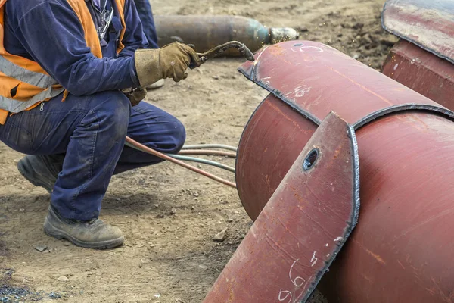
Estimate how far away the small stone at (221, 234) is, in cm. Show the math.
Edge pixels: (212, 239), (227, 228)
Actual span ≈ 10.3 cm
Span in pixels = √((227 − 212)² + (239 − 228)²) = 19 px
Focal length ≈ 660 px
Distance from the camera = focal length × actual span ÷ span in pixels = 660 × 10.3 ÷ 19 = 357.8 cm
